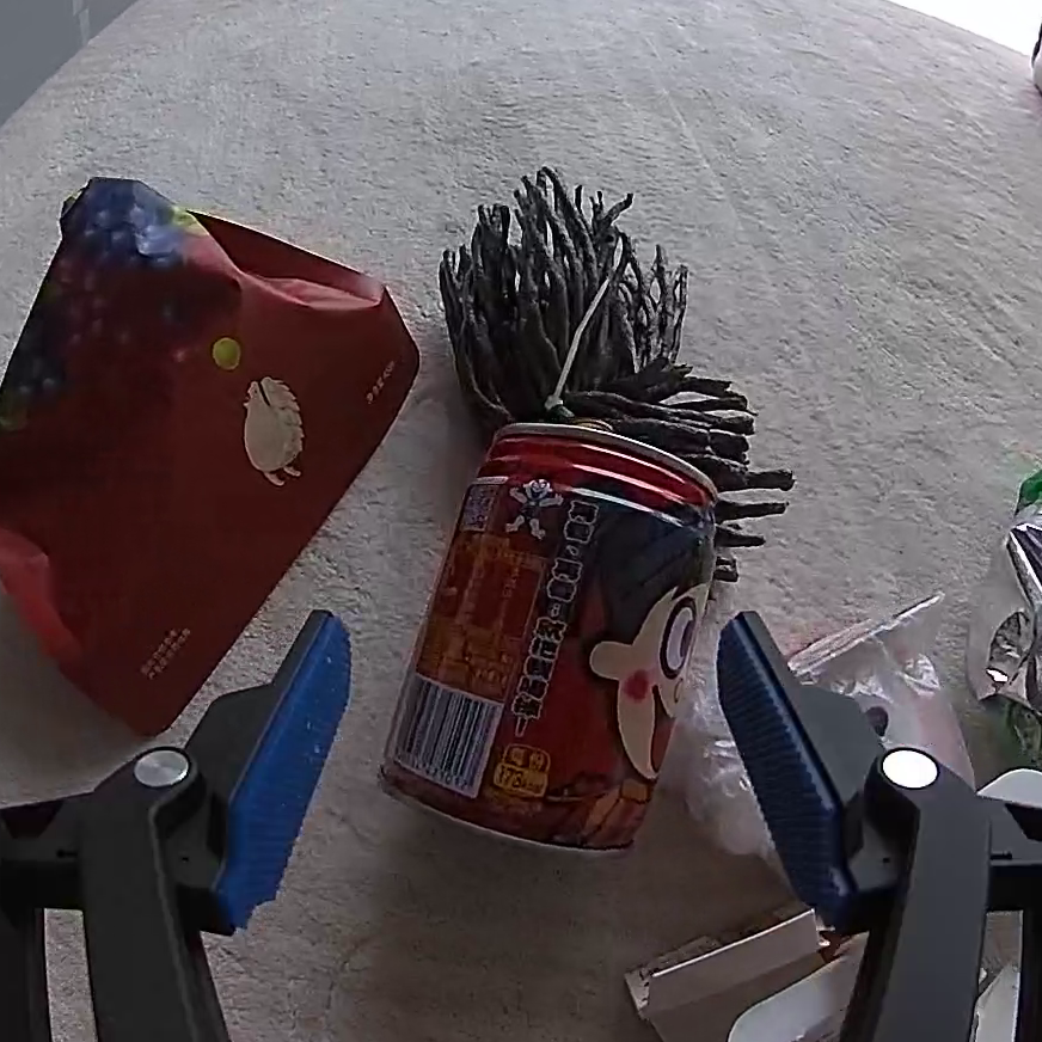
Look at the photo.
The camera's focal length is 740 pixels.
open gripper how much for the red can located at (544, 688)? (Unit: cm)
Close to 5.7 cm.
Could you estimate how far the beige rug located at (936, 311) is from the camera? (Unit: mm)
Approximately 307 mm.
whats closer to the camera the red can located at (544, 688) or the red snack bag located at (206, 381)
the red can
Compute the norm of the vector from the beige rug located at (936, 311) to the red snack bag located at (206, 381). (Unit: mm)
Roughly 308 mm.
